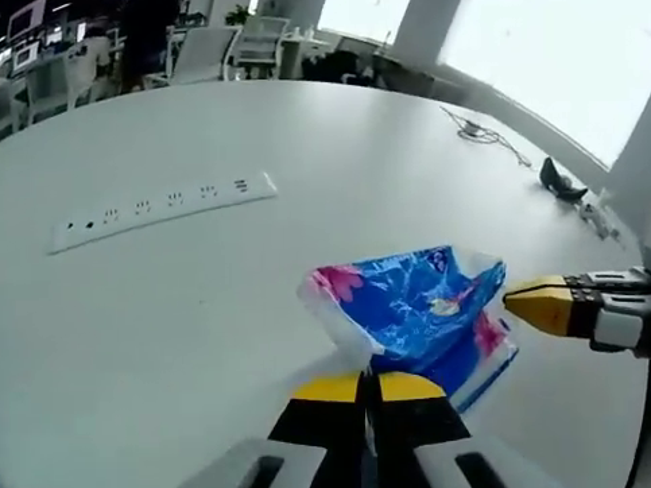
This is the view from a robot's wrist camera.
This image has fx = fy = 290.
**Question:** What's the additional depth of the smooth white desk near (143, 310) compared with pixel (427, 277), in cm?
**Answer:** 3.9 cm

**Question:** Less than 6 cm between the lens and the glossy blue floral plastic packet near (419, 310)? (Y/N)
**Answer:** N

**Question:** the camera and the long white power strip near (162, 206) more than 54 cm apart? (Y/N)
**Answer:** N

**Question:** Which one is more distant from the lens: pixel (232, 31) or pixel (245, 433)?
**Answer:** pixel (232, 31)

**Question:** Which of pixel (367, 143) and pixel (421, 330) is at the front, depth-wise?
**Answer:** pixel (421, 330)

